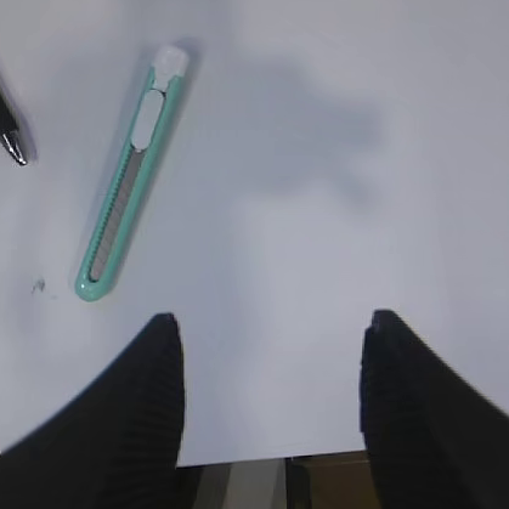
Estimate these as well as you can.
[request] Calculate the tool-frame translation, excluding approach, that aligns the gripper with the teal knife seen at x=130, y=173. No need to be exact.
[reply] left 6 centimetres; down 3 centimetres
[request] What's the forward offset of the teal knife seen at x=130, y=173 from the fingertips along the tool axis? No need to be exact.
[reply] approximately 16 centimetres
